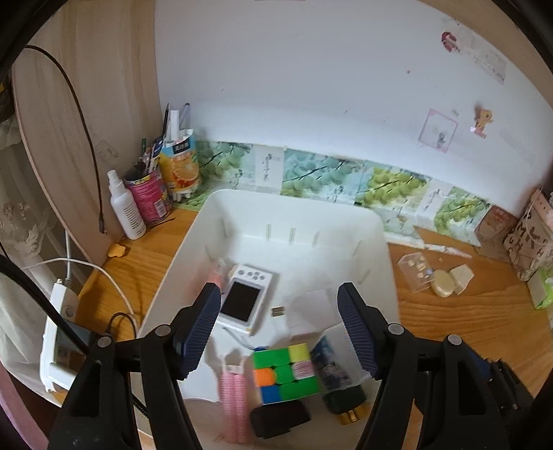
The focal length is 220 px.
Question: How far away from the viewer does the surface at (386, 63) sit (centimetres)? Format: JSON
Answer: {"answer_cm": 24.5}

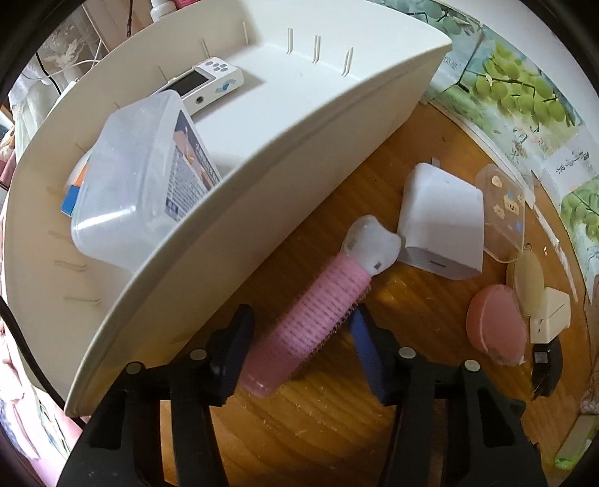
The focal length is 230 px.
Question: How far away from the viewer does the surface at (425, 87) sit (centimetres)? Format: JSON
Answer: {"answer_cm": 11.2}

